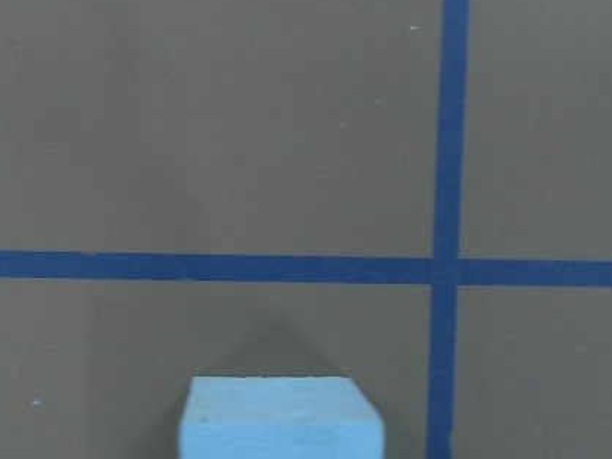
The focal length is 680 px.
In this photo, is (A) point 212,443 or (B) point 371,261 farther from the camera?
(B) point 371,261

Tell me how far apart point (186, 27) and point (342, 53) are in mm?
58

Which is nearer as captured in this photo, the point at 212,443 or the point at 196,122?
the point at 212,443

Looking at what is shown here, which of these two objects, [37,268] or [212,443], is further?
[37,268]

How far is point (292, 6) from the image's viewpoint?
0.251 meters

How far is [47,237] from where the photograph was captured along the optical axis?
0.804ft

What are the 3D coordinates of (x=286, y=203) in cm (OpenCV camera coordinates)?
(-0.7, -1.0, 25.3)

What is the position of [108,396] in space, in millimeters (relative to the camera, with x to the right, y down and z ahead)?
(-73, 62, 249)

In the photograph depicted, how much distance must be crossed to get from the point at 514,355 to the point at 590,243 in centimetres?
5.1

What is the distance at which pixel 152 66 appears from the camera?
0.247m

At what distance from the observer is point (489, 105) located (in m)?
0.259

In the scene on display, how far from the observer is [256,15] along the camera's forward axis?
0.250 m

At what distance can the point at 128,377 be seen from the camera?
0.818ft

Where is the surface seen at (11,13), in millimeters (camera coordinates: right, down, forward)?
(-107, -78, 241)

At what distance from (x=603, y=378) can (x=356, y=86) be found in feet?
0.476

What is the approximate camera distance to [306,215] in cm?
25.4

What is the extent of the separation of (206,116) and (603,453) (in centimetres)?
19.7

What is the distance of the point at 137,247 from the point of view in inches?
9.78

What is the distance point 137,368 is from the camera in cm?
24.9

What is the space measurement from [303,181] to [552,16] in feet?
0.366

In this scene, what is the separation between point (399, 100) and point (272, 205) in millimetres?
61
